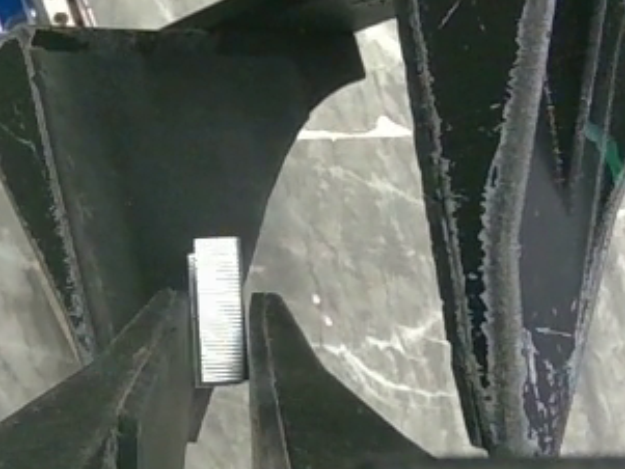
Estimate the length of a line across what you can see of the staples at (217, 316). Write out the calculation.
Real size ≈ 2.5 cm
Endpoints: (212, 236), (222, 385)
Size in the image = √((222 − 212)² + (385 − 236)²) = 149 px
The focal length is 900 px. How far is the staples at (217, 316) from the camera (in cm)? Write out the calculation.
Distance = focal length × real size ÷ size in the image = 900 × 2.5 ÷ 149 = 15.1 cm
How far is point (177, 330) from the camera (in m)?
0.128
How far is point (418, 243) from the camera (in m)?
0.414
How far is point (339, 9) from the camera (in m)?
0.190
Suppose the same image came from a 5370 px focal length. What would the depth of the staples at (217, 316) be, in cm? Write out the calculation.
Distance = focal length × real size ÷ size in the image = 5370 × 2.5 ÷ 149 = 90.1 cm
